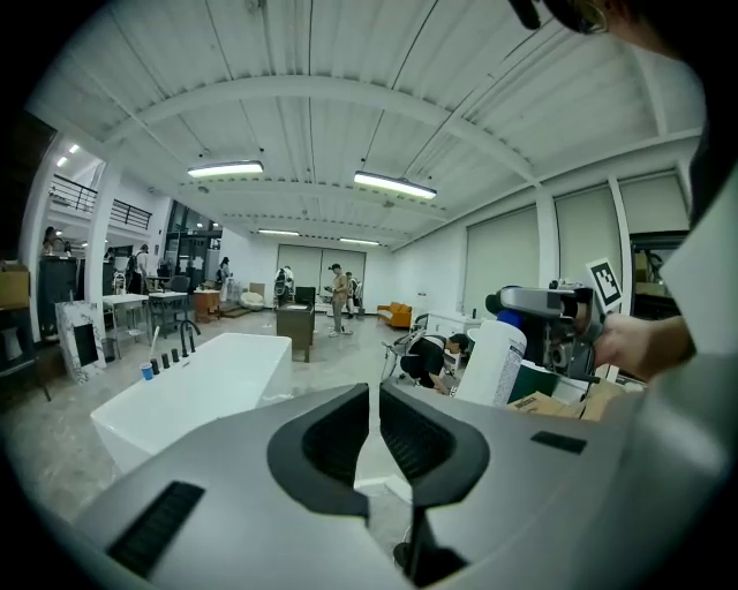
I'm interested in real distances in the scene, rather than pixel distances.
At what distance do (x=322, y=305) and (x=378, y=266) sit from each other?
2.491 metres

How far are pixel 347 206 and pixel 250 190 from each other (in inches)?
79.64

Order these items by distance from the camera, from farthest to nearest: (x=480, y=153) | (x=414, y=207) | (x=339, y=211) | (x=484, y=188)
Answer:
(x=339, y=211) → (x=414, y=207) → (x=484, y=188) → (x=480, y=153)

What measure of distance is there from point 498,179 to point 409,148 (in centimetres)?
138.5

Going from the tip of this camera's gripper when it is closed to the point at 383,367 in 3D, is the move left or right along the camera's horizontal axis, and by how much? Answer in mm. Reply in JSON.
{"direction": "right", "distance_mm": 140}

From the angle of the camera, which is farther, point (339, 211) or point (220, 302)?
point (220, 302)

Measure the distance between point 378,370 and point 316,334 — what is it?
1.979m

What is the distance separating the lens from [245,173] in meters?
2.191

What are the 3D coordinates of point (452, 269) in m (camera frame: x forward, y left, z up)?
(3.522, -1.692, 0.604)

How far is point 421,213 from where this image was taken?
322.1 centimetres

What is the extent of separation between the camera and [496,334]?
0.523 ft

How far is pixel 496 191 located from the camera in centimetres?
214.1

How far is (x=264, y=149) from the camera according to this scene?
67.58 inches

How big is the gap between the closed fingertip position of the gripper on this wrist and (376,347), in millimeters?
3377

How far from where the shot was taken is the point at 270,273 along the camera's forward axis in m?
5.442

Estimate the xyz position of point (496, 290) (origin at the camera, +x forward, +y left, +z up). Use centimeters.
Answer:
(260.6, -208.4, 10.7)

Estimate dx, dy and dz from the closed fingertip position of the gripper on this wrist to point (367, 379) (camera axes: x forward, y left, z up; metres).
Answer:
(1.975, 0.086, -0.993)

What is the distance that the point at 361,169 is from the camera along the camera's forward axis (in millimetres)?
2303

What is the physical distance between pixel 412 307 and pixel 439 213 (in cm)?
267.6

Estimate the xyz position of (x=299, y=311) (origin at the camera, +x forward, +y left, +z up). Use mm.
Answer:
(2284, 1018, -200)

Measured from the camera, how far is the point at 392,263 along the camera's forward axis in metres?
6.016

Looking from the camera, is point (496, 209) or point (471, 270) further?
point (471, 270)

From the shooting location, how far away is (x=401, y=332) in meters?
4.759

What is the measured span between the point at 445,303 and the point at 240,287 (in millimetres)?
6605

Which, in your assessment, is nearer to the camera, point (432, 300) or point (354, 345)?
point (354, 345)

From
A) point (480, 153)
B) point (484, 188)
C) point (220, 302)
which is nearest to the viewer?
point (480, 153)

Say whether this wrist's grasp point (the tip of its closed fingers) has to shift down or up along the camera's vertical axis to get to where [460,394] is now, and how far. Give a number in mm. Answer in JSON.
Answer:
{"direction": "down", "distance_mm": 57}
